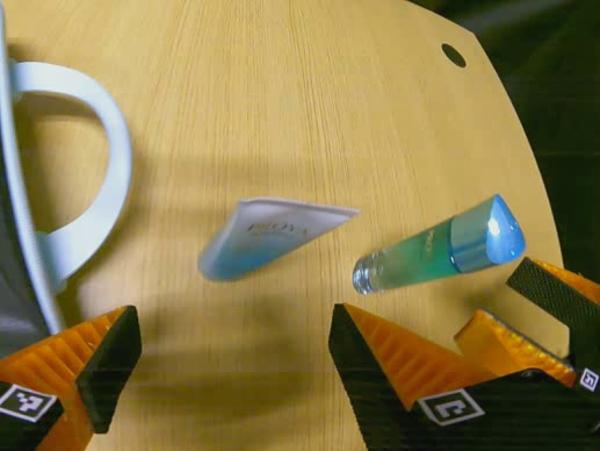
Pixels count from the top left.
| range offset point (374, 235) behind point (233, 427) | 93mm. |
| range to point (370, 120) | 372mm. |
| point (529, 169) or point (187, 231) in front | Point (187, 231). |
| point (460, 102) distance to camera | 481mm. |
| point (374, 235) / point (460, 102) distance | 310mm. |
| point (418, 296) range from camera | 337mm. |
